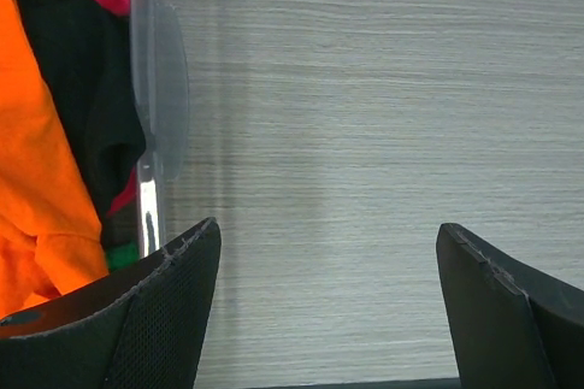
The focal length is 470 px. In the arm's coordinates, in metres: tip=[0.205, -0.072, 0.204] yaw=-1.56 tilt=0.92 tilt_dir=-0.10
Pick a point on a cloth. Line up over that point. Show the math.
Cloth: pixel (27, 220)
Spot straight below the gripper: (293, 209)
Gap right in the image ≈ -0.133 m
Gap up in the image ≈ -0.002 m
Image right, in the arm's axes = (cos(yaw), sin(yaw)) = (cos(-1.56), sin(-1.56)) = (0.011, -1.000)
Image up, in the arm's axes = (-sin(yaw), cos(yaw)) = (1.000, 0.011)
Move = gap right × image right + gap up × image up = -0.133 × (0.011, -1.000) + (-0.002) × (1.000, 0.011) = (-0.003, 0.133) m
New position = tip + move = (0.205, -0.072) + (-0.003, 0.133) = (0.202, 0.061) m
Length of the move = √((-0.003)² + 0.133²) = 0.133 m
Lined up before the move (within 0.02 m)? 0.133 ≥ 0.02, so no
